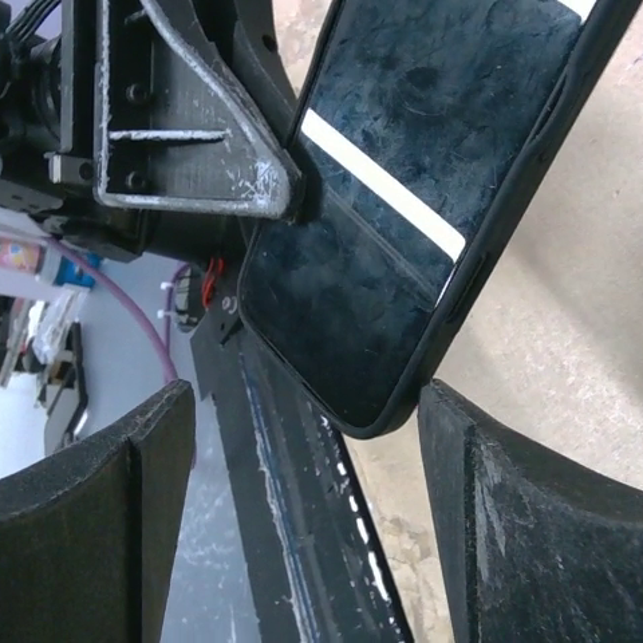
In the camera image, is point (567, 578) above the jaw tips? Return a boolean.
False.
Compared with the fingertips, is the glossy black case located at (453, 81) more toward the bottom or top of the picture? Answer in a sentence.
The glossy black case located at (453, 81) is closer to the top edge than the fingertips.
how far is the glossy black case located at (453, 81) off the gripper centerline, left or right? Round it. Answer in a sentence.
Measured left/right from the fingertips, the glossy black case located at (453, 81) sits 3 cm to the right.
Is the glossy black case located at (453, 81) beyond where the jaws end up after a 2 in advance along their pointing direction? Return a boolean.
false
